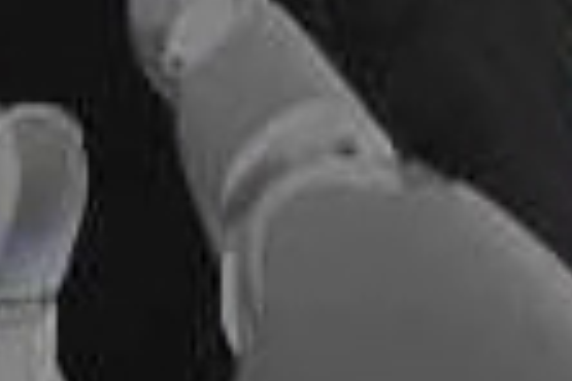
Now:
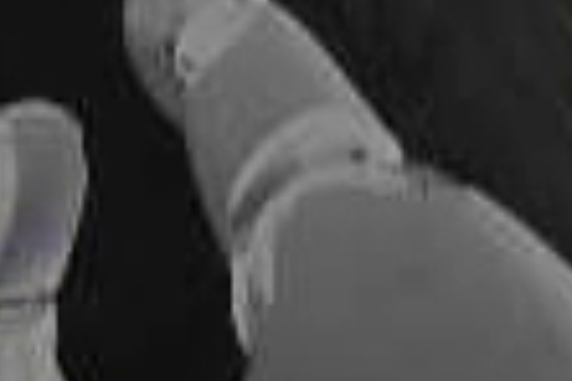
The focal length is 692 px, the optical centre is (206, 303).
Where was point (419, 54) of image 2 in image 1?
[401, 21]
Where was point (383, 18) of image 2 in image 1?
out of view
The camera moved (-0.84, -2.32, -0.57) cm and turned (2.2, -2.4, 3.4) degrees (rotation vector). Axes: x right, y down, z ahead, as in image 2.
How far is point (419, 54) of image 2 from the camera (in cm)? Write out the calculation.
Match in image 1: (401, 21)
Lens distortion: too large to triangulate
Estimated depth ≈ 120.9 cm
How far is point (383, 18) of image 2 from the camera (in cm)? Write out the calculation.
Match in image 1: out of view, so can't triangulate
Estimated depth ≈ 118.4 cm
